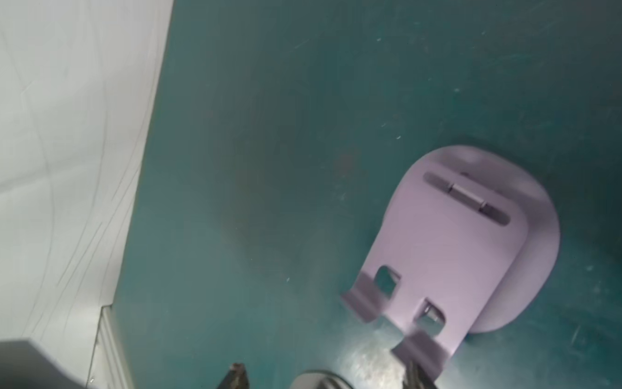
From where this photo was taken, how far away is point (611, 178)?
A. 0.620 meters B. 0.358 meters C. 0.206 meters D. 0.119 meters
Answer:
D
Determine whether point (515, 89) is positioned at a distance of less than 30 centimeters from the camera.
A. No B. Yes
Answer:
B
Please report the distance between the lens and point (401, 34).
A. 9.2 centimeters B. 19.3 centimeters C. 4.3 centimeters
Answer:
B
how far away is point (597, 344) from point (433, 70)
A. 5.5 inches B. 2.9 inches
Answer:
A
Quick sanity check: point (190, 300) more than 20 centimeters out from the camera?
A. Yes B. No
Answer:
A
